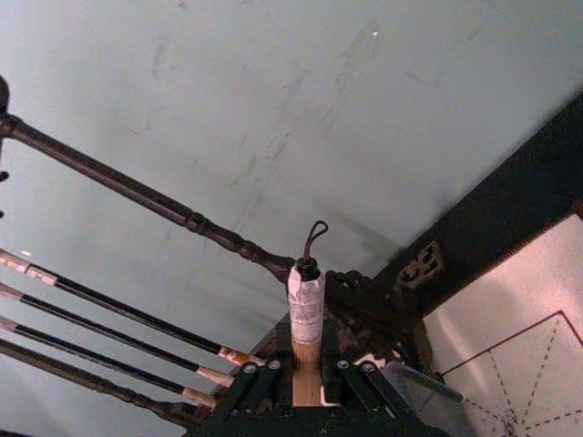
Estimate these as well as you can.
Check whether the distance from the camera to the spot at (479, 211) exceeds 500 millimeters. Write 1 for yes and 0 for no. 0
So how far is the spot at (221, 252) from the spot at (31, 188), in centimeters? around 21 centimeters
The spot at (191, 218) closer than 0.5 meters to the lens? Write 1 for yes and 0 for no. 1
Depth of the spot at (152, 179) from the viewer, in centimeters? around 35 centimeters
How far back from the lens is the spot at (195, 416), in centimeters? around 38 centimeters
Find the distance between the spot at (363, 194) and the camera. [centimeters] around 35 centimeters
